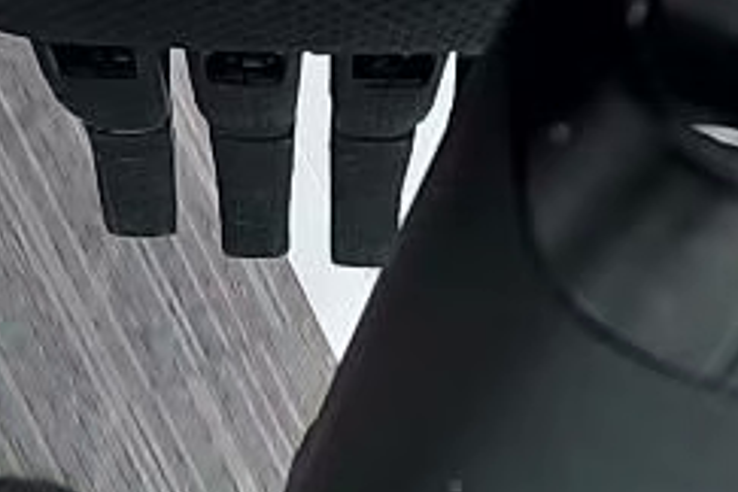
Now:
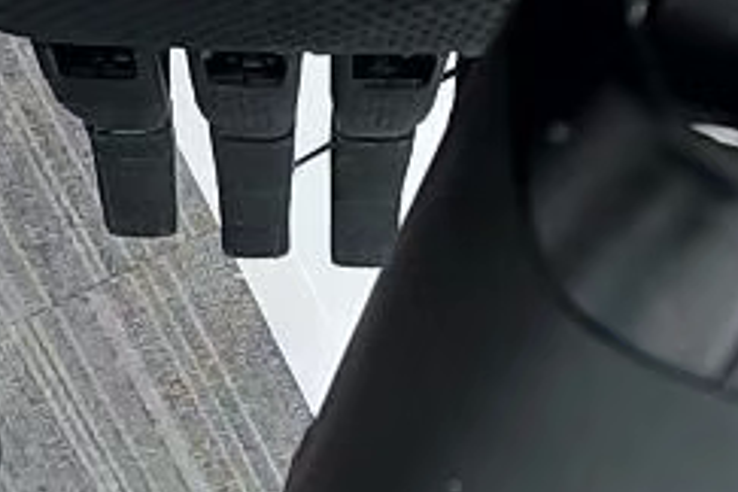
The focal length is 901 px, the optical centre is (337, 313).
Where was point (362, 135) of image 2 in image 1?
on the gripper
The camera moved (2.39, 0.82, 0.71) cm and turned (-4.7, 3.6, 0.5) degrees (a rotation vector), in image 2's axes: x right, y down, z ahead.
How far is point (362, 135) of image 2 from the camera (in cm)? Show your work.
In image 1: it moves with the camera, so can't triangulate
Depth ≈ 12.7 cm
